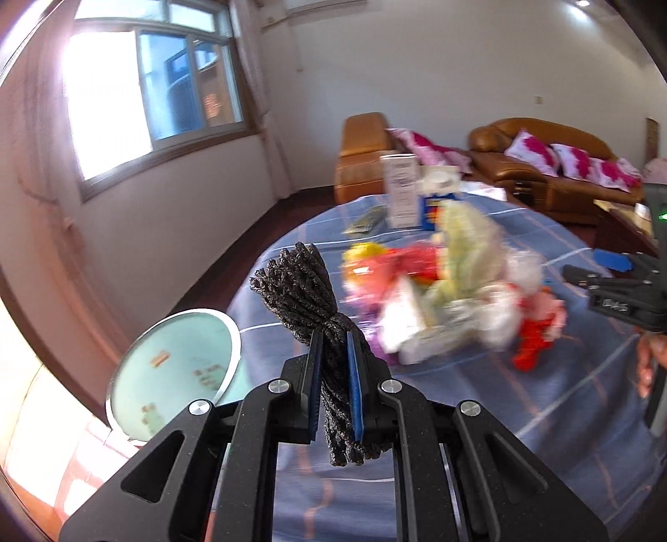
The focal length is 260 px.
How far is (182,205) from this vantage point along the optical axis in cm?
134.3

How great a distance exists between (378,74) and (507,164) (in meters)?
1.53

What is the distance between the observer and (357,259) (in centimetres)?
27.0

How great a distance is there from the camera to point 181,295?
1348mm

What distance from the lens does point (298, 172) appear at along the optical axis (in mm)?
2668

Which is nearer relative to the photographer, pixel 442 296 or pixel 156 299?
pixel 442 296

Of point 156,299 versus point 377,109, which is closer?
point 156,299

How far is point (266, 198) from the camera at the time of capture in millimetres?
2382

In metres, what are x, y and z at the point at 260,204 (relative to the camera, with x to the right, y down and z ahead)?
(-0.690, -0.645, 2.289)

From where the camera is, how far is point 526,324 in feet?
0.58

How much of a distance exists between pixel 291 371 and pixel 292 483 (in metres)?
0.13

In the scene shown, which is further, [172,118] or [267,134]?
[267,134]

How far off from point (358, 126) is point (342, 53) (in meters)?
1.38

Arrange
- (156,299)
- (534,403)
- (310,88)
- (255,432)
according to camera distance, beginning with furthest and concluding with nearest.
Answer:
(310,88) > (156,299) > (534,403) > (255,432)

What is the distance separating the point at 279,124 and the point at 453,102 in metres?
1.83

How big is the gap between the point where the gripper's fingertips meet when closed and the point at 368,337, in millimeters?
99

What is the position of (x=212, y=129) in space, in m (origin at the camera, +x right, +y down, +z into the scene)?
(-0.944, -1.127, 1.615)

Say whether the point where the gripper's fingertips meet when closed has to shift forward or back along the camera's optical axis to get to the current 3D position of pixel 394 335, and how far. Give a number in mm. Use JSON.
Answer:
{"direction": "forward", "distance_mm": 71}

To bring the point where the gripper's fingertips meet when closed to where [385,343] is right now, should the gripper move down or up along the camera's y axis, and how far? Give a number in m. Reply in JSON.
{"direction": "down", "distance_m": 0.024}

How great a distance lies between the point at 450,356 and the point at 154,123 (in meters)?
1.76

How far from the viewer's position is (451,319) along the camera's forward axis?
0.19m

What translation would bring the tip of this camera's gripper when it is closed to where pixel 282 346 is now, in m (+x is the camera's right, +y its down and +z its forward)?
(-0.054, 0.040, 0.127)

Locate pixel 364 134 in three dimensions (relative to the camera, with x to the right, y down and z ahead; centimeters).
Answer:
(18.3, -82.8, 136.3)

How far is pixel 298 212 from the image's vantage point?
253.4 cm

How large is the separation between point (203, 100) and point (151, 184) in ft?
3.01

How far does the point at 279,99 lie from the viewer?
87.42 inches

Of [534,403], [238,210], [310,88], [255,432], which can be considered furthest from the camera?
[310,88]
